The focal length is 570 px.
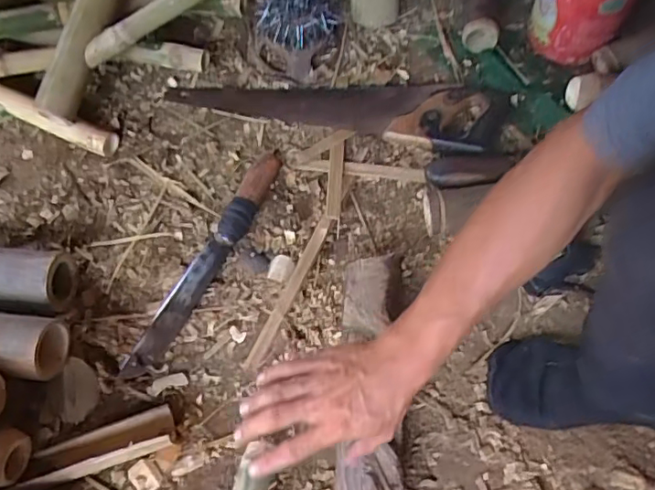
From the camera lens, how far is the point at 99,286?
75.1cm

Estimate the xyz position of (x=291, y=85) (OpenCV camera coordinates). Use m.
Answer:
(-0.056, -0.249, 0.885)

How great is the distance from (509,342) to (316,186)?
1.085 ft

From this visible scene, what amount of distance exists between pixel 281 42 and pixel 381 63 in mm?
162

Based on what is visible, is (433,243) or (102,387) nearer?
(102,387)

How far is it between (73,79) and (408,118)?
1.555ft

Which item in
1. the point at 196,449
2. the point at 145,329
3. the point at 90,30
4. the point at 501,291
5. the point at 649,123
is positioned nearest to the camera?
the point at 649,123

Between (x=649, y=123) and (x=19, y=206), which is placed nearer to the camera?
(x=649, y=123)

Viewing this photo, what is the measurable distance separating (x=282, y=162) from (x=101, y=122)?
297 mm

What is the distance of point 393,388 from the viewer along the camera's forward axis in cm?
48.0

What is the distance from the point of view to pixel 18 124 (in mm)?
858

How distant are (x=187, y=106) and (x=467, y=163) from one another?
0.434 m

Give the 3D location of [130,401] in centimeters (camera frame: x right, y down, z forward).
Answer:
(-23.4, 18.6, 67.5)

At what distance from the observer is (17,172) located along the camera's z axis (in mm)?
823

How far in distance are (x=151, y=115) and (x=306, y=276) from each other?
0.371 m

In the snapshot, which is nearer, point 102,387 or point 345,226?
point 102,387

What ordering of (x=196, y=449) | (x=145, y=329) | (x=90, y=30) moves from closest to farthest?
(x=196, y=449) → (x=145, y=329) → (x=90, y=30)

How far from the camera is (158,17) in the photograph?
2.724ft

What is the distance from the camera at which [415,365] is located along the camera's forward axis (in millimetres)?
476

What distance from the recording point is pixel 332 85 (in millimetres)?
883

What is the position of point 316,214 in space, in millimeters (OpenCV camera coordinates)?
(-15, -42, 785)

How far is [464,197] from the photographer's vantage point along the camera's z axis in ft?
2.385

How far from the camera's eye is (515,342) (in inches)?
27.23
